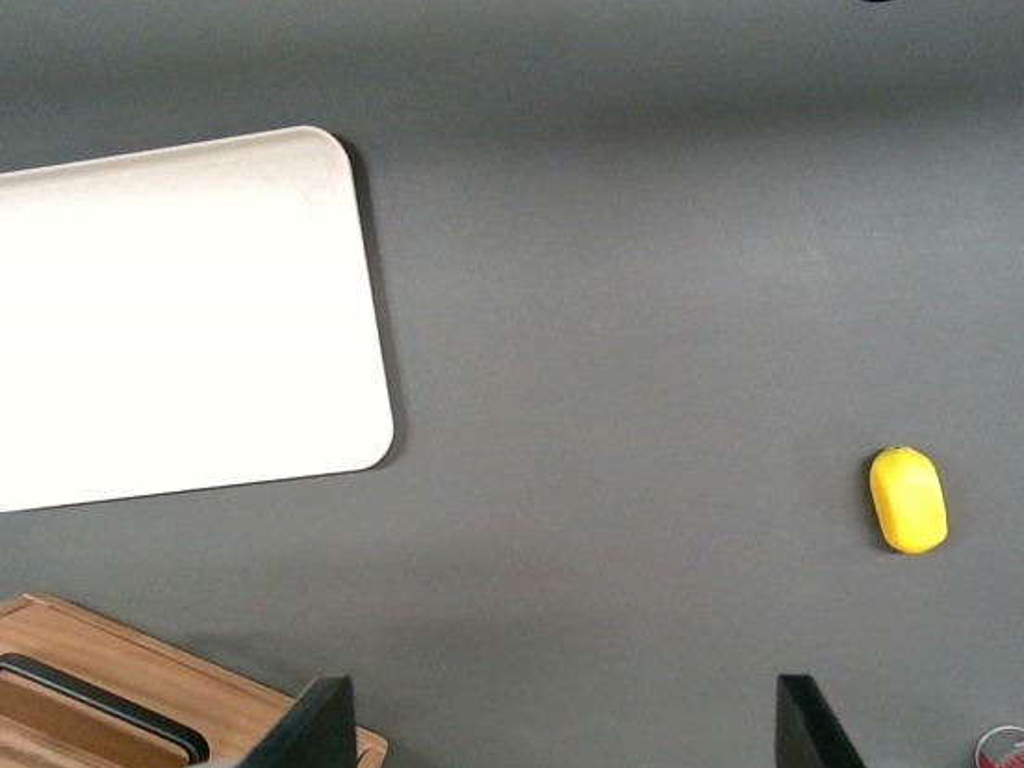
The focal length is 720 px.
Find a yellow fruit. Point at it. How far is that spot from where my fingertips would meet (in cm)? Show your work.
Where the fingertips would meet: pixel (557, 690), depth ≈ 15.5 cm
Yellow fruit: pixel (904, 481), depth ≈ 51.7 cm
Forward = object depth − fingertip depth = 51.7 − 15.5 = 36.2 cm
Right of the fingertips ≈ 22.9 cm
Down from the fingertips ≈ -2.7 cm
Straight-line distance = √(forward² + right² + down²) = √(36.2² + 22.9² + (-2.7)²) = 42.9 cm
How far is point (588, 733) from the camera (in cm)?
59.6
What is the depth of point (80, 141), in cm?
54.7
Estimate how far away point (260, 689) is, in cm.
59.5
